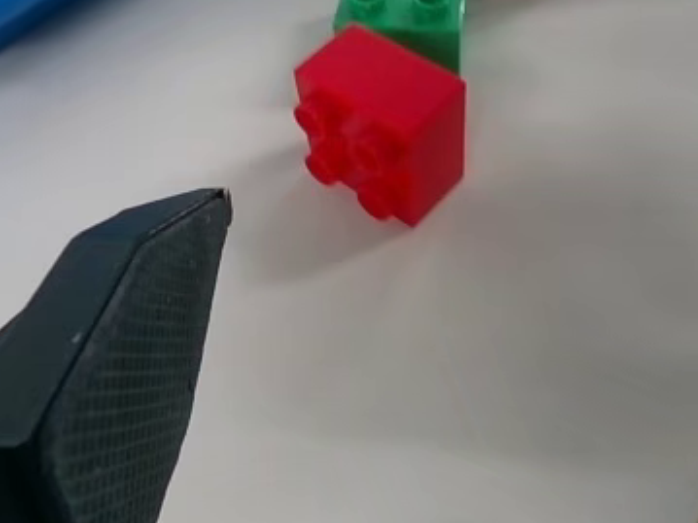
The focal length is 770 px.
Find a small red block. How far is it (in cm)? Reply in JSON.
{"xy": [382, 111], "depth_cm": 16.0}
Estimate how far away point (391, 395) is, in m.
0.148
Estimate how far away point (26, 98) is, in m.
0.208
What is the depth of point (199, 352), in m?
0.093
